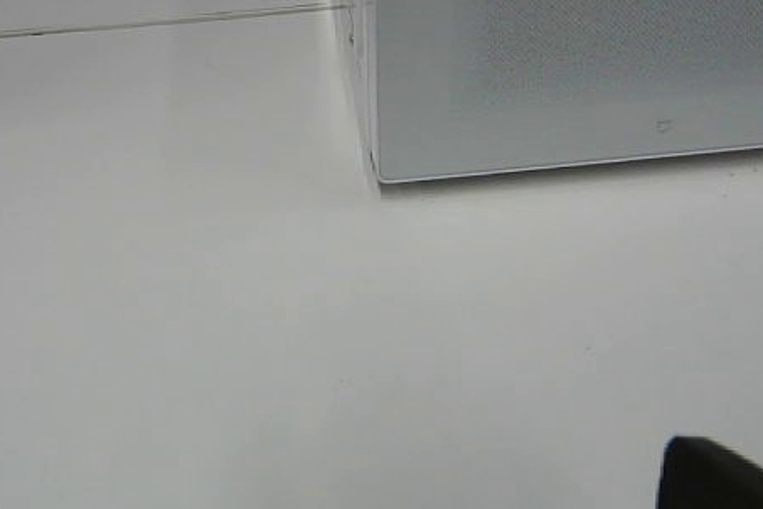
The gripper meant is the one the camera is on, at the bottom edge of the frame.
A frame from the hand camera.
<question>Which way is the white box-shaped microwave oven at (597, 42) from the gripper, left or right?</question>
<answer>Confirmed: right.</answer>
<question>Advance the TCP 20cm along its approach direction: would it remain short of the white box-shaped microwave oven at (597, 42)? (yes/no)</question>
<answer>yes</answer>
